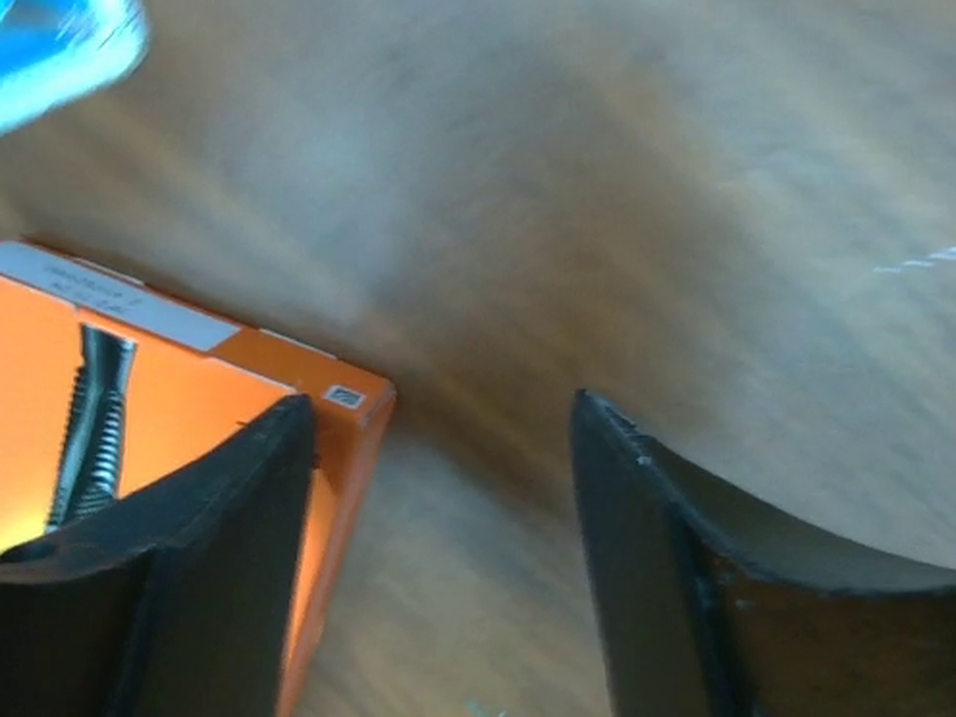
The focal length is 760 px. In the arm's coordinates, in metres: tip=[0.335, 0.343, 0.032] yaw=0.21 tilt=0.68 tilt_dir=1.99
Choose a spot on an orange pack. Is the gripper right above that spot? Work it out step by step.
Orange pack: pixel (22, 315)
Spot straight below the gripper: (461, 378)
Gap right in the image ~ -0.089 m
Gap up in the image ~ 0.017 m
Image right, in the arm's axes = (cos(yaw), sin(yaw)) = (cos(0.21), sin(0.21)) = (0.978, 0.208)
Image up, in the arm's axes = (-sin(yaw), cos(yaw)) = (-0.208, 0.978)
Move = gap right * image right + gap up * image up = -0.089 * (0.978, 0.208) + 0.017 * (-0.208, 0.978) = (-0.091, -0.002) m
New position = tip + move = (0.335, 0.343) + (-0.091, -0.002) = (0.244, 0.341) m
Length of the move = sqrt((-0.091)**2 + (-0.002)**2) = 0.091 m
Lined up (within 0.02 m)? 0.091 >= 0.02, so no
